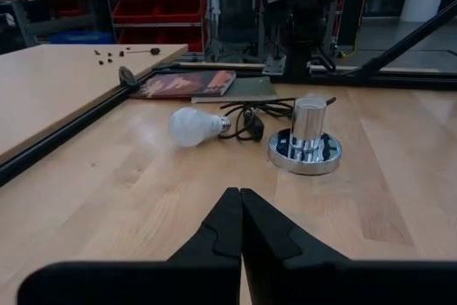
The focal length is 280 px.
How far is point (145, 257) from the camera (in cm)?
26.1
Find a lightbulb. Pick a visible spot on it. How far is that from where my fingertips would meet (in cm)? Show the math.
Where the fingertips would meet: pixel (239, 198), depth ~ 11.0 cm
Lightbulb: pixel (194, 126), depth ~ 41.5 cm
Ahead = object depth - fingertip depth = 41.5 - 11.0 = 30.5 cm
Right of the fingertips ~ -3.7 cm
Down from the fingertips ~ -5.3 cm
Total distance = sqrt(ahead**2 + right**2 + down**2) = sqrt(30.5**2 + (-3.7)**2 + (-5.3)**2) = 31.2 cm
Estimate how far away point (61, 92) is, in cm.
63.6
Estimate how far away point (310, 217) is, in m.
0.303
